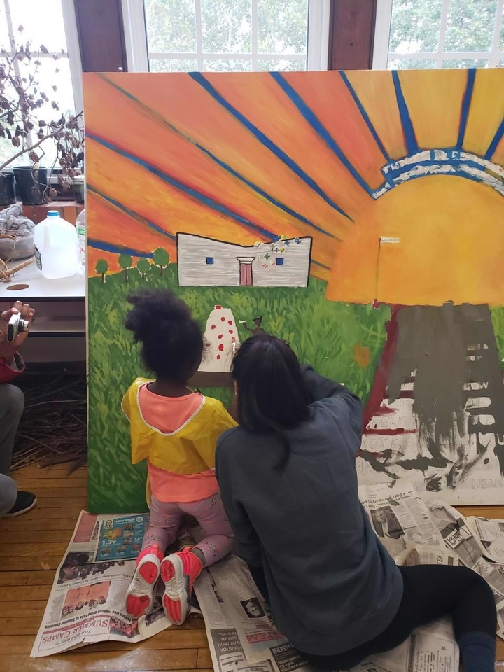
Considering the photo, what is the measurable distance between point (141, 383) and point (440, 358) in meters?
0.86

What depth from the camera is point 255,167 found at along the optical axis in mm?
1325

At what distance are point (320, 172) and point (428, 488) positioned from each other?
0.99 m

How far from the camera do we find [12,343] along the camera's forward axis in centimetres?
141

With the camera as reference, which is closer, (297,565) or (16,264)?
(297,565)

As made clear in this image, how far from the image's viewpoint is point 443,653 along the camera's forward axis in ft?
3.59

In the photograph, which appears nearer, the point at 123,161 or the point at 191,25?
the point at 123,161

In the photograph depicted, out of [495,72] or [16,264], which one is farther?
[16,264]

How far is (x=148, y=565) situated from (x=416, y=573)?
0.63 meters

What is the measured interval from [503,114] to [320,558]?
1.21 meters

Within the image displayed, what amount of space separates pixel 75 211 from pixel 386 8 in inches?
59.4

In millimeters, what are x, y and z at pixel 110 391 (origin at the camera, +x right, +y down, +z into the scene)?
(-410, 162, 1445)

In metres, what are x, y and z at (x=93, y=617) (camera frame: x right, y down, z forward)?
(-0.38, 0.67, 1.19)

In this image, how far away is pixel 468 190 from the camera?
137 centimetres

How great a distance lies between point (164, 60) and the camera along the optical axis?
7.01 ft

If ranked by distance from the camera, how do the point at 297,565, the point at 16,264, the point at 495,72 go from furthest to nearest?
1. the point at 16,264
2. the point at 495,72
3. the point at 297,565

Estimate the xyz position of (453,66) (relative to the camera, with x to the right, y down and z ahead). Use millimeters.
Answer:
(884, -1183, 2184)

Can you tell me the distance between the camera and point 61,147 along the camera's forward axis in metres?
1.88

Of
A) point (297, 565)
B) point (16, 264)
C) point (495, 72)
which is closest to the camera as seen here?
point (297, 565)

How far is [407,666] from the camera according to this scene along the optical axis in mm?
1080

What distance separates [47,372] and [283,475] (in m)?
1.69

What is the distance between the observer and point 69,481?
169 centimetres

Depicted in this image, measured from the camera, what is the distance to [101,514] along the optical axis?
1521mm
